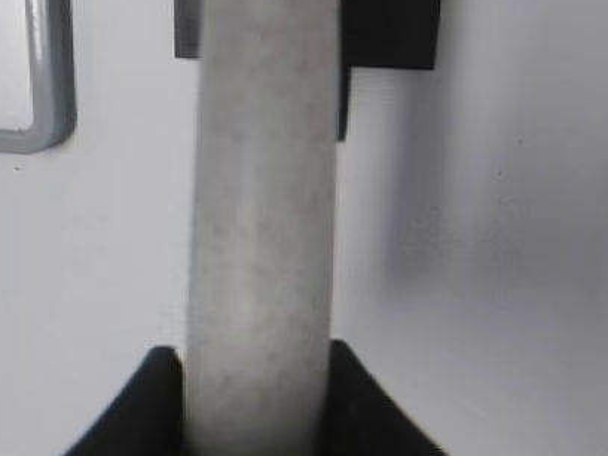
**Question:** how much left or right till im lined up with the pale grey handle at x=263, y=220
**Answer:** 0.2 centimetres right.

**Question:** What's the depth to the pale grey handle at x=263, y=220?
**Answer:** Roughly 8.5 centimetres.

**Question:** Which vertical way does the arm shift, in its camera's picture, to aim straight at the pale grey handle at x=263, y=220?
**Answer:** Up.

